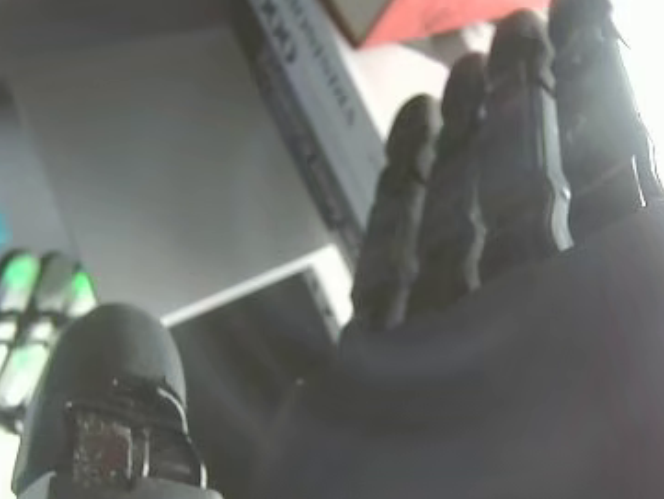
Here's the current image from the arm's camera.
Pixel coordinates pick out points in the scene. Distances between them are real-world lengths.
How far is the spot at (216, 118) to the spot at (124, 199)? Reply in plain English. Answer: It comes to 62 mm.
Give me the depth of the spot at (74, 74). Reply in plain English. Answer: Looks like 300 mm.
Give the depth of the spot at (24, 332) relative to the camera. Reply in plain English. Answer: 283 mm or so.
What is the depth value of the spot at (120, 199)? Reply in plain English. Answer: Looks like 276 mm.
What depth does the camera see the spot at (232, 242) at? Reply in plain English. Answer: Looks like 290 mm.
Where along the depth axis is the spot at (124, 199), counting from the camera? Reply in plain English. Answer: 277 mm or so.
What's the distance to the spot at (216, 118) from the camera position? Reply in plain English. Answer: 307 mm from the camera.
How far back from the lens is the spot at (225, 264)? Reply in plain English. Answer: Maybe 285 mm.
